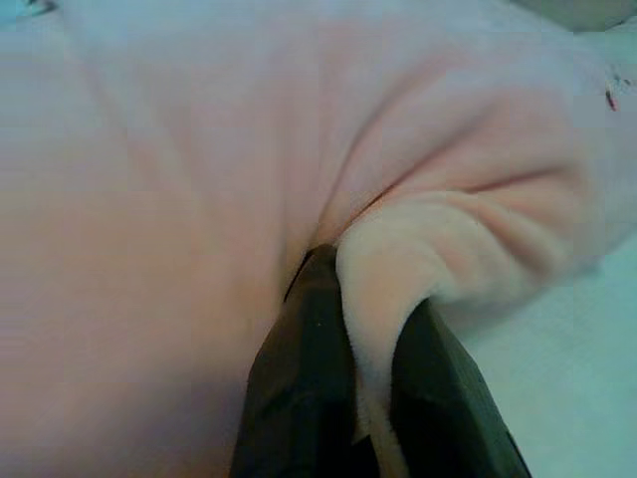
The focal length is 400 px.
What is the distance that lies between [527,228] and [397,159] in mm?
36

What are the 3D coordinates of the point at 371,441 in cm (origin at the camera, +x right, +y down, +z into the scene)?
(0.8, 3.2, 6.3)

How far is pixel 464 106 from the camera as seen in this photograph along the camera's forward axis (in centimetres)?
10.4

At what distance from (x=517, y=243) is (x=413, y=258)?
0.130 ft

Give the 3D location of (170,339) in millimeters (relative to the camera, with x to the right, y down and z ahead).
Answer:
(-28, 19, 76)

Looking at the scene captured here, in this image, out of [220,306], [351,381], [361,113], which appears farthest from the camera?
[361,113]

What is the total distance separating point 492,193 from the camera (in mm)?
101

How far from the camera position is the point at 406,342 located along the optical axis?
6.3 cm

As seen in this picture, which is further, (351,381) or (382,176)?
(382,176)

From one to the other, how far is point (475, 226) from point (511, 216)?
0.047ft

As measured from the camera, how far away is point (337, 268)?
74 millimetres

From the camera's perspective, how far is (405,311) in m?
0.065

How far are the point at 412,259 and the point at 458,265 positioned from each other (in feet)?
0.048

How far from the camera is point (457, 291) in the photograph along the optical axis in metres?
0.082

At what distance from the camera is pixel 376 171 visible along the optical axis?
9.8cm

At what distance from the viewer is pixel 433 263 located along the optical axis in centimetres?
7.5

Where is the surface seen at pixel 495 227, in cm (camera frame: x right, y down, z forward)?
(4.1, -0.2, 9.4)

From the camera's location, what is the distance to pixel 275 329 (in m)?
0.067

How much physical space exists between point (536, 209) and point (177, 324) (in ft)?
0.296

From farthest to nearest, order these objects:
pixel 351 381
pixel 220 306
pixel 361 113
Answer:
pixel 361 113 > pixel 220 306 > pixel 351 381

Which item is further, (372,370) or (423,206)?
(423,206)

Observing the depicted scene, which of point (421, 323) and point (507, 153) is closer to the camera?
point (421, 323)

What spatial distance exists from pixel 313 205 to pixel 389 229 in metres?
0.023
